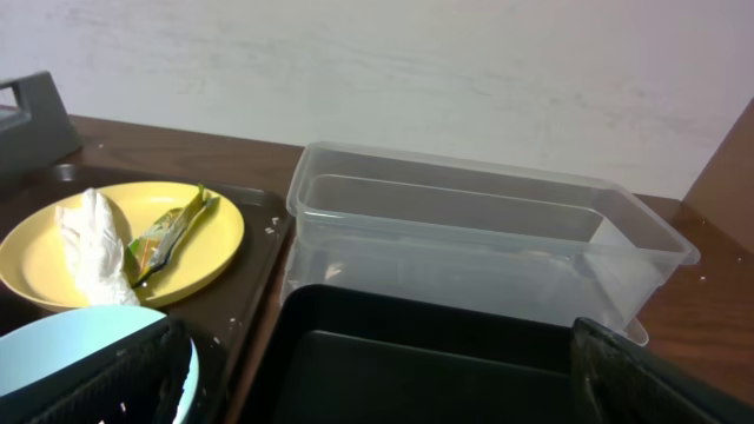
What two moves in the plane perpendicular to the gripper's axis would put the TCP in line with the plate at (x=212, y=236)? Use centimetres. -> 15.5 centimetres to the left, then 10.3 centimetres down.
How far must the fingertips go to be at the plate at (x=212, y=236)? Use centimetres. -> 31.0 centimetres.
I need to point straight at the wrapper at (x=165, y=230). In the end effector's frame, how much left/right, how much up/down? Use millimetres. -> 195 millimetres to the left, then 93 millimetres down.
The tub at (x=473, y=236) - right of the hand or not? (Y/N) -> Y.
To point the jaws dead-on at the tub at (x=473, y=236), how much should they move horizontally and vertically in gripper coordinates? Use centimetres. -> 6.8 centimetres to the right, then 5.6 centimetres down.
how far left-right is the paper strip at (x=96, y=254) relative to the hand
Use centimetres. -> 21.3 centimetres to the left.
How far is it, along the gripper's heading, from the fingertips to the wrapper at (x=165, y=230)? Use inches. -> 9.5 inches.
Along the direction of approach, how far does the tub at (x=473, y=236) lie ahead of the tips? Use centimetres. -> 16.4 centimetres.
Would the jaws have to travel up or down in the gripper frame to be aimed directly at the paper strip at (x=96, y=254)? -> Down.
